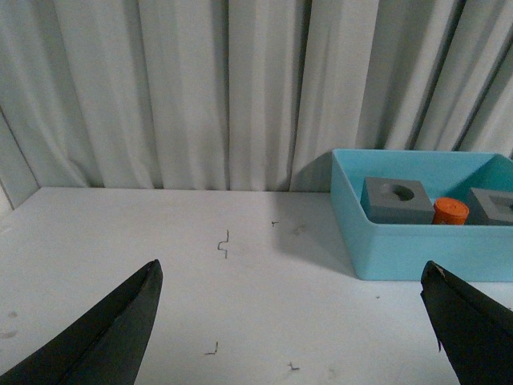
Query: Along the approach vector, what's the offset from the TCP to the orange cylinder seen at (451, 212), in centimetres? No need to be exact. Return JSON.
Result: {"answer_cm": 30}
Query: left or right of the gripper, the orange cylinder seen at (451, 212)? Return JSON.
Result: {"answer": "right"}
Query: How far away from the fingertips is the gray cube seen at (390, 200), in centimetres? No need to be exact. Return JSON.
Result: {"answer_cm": 42}
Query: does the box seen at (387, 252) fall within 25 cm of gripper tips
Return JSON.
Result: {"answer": false}
